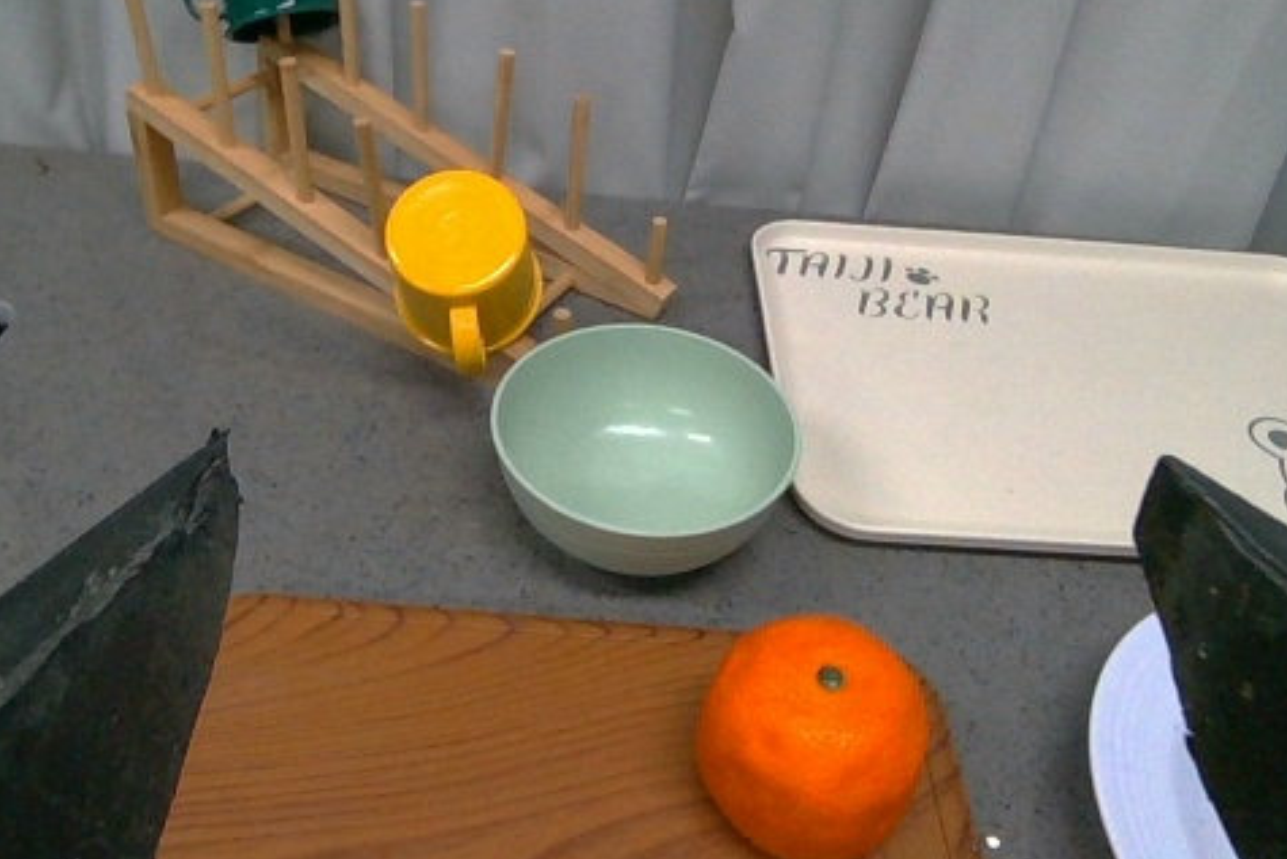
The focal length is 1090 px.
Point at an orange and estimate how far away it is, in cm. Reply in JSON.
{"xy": [811, 746], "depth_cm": 32.8}
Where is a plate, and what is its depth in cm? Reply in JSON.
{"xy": [1171, 849], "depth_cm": 35.6}
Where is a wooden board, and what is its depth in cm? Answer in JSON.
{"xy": [402, 762], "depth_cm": 38.2}
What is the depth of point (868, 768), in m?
0.33
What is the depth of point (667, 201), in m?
0.76
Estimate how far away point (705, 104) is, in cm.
72.5
